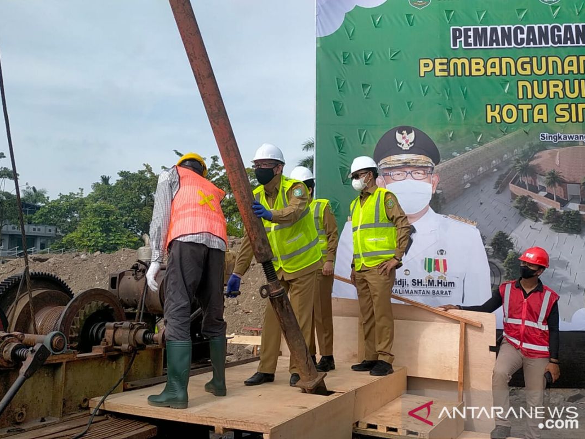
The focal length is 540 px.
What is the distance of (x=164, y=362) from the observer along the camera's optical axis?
17.0ft

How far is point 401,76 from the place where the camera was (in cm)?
725

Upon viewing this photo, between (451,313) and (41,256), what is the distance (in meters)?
20.4

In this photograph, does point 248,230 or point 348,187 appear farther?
point 348,187

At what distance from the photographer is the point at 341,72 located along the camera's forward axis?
735 centimetres

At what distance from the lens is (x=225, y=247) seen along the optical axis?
3.80 metres

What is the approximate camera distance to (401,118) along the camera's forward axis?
7.22 m

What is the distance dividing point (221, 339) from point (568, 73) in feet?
19.0

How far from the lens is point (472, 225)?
7036 millimetres

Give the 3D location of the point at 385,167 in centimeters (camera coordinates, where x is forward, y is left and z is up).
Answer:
(730, -124, 70)

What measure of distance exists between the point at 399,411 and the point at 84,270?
1591 centimetres

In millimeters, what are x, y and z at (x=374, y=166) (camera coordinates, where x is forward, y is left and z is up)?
(5378, -810, 521)

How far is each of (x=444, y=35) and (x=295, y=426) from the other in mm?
5733

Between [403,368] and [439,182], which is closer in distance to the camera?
[403,368]

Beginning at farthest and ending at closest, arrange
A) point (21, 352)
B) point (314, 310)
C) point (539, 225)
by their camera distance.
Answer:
point (539, 225)
point (314, 310)
point (21, 352)

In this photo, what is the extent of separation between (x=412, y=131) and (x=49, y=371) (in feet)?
17.4

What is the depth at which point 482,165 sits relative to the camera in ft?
23.3

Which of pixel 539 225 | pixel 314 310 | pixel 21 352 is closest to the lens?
pixel 21 352

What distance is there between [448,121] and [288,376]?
13.6ft

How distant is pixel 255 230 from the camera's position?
12.2 feet

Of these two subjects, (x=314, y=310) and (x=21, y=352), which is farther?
(x=314, y=310)

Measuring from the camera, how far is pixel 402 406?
15.1ft

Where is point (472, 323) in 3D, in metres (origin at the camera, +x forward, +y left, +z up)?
(5.39, -1.77, -1.02)
